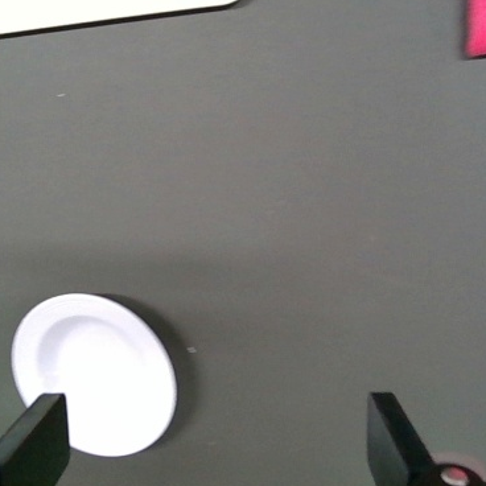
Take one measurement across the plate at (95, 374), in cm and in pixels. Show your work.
Physical span ≈ 22.3 cm
Opposite edges: (29, 312), (162, 434)
Apparent span = √((162 - 29)² + (434 - 312)²) = 180 px
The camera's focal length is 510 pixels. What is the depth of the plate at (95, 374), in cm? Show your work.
Distance = focal length × physical span / apparent span = 510 × 22.3 / 180 = 63.2 cm
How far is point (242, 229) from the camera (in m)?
0.57
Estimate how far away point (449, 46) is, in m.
0.47
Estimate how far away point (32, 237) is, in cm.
64.2
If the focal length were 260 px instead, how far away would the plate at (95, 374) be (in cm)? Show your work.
Distance = focal length × physical span / apparent span = 260 × 22.3 / 180 = 32.2 cm
